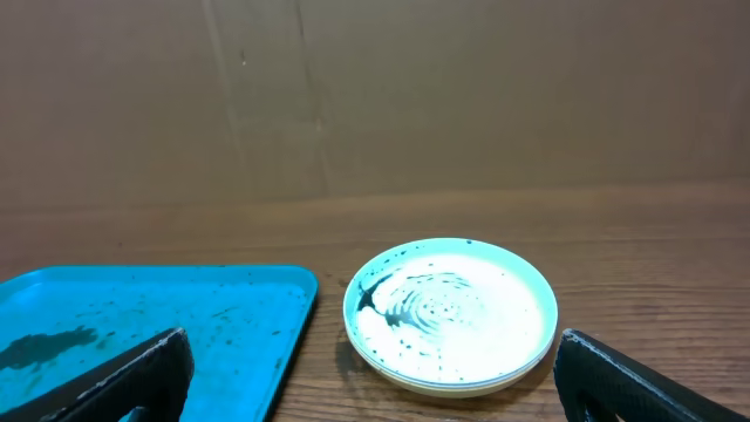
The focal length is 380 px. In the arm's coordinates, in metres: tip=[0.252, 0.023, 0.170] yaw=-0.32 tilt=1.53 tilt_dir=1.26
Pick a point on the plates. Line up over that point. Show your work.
Plates: at (451, 317)
Going straight down, the gripper lands: below the picture
Offset right in the picture ≈ 0.052 m
Offset up in the picture ≈ 0.191 m
Picture right, in the arm's axes = (cos(yaw), sin(yaw)) = (cos(-0.32), sin(-0.32)) = (0.949, -0.315)
Picture up, in the arm's axes = (-sin(yaw), cos(yaw)) = (0.315, 0.949)
Move = offset right × picture right + offset up × picture up = 0.052 × (0.949, -0.315) + 0.191 × (0.315, 0.949) = (0.110, 0.165) m
Goal = tip + move = (0.252, 0.023) + (0.110, 0.165) = (0.362, 0.188) m
Length of the move = √(0.110² + 0.165²) = 0.198 m
Lined up already (within 0.02 m)? 0.198 ≥ 0.02, so no
